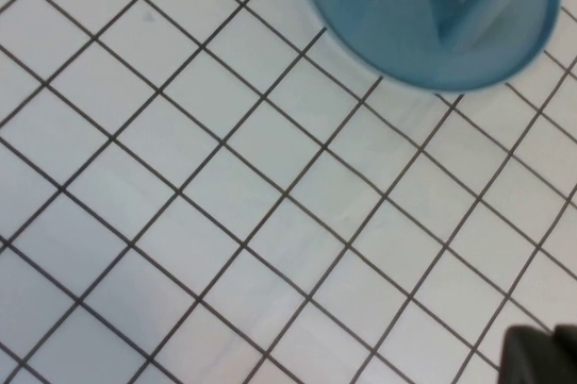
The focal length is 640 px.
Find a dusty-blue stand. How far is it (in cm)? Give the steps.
Pixel: (432, 38)
Opposite edges: (318, 11), (558, 11)
Apparent span = 558 - 318 = 240 px
Real span ≈ 17.1 cm
Depth = focal length * real span / apparent span = 640 * 17.1 / 240 = 45.6 cm
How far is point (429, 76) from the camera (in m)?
0.422
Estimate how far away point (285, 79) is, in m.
0.403
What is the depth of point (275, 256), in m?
0.375
